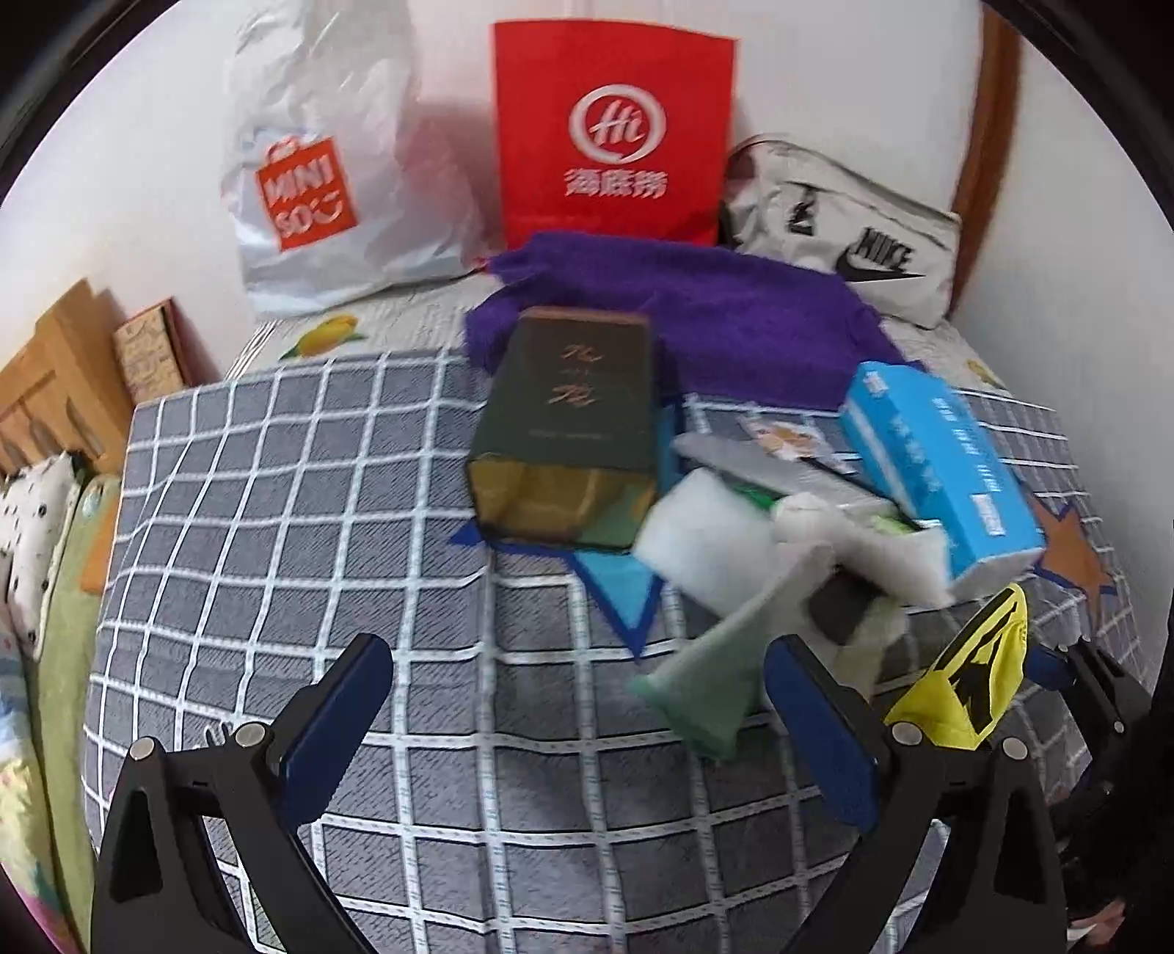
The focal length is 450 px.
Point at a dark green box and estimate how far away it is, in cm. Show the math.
Location: (560, 465)
Edges: (480, 419), (654, 434)
Size in pixels = √((654 - 480)² + (434 - 419)²) = 175 px
True size ≈ 7.3 cm
Depth = focal length · true size / size in pixels = 450 · 7.3 / 175 = 18.8 cm
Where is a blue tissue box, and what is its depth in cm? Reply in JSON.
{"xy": [923, 448], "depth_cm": 20.0}
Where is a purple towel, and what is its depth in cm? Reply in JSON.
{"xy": [743, 326], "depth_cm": 34.5}
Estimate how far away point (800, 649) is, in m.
0.096
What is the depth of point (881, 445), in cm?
23.8
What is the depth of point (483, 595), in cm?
19.5
